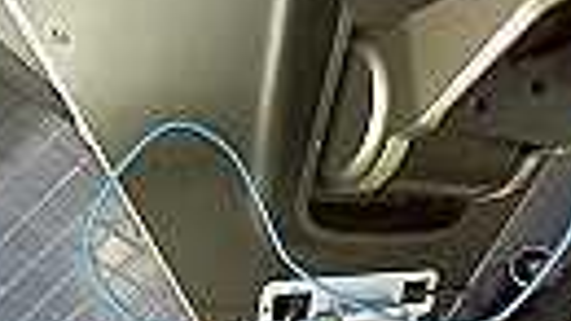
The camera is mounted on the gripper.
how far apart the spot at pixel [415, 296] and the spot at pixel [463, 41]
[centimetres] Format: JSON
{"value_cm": 31.0}
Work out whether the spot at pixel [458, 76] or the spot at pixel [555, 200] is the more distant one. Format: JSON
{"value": "spot at pixel [555, 200]"}
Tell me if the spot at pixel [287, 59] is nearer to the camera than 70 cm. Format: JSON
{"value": true}
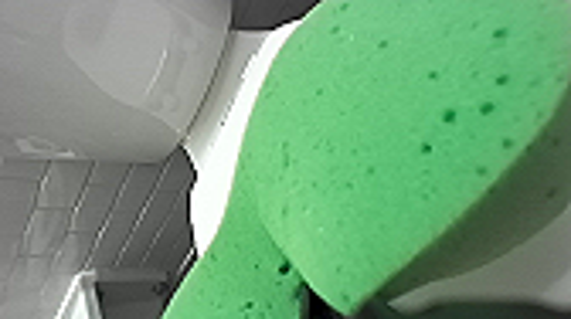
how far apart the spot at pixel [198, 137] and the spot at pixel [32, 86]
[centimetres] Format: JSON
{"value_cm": 21.3}
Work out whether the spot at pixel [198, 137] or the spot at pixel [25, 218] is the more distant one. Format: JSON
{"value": "spot at pixel [25, 218]"}
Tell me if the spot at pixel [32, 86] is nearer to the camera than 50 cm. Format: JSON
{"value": true}
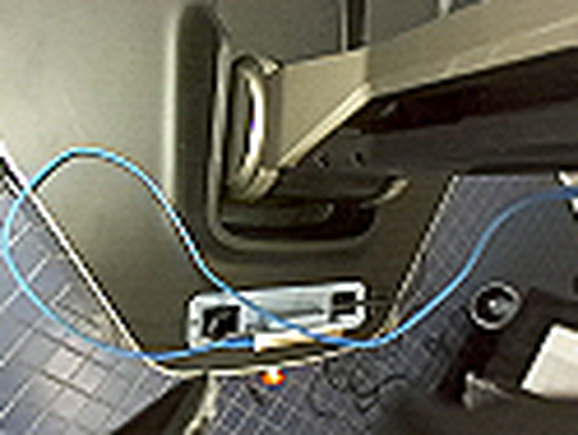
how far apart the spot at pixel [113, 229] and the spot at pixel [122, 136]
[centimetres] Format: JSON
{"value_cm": 8.2}
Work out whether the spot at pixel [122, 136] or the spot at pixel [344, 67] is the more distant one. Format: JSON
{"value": "spot at pixel [122, 136]"}
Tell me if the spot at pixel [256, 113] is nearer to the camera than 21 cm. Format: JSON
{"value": false}
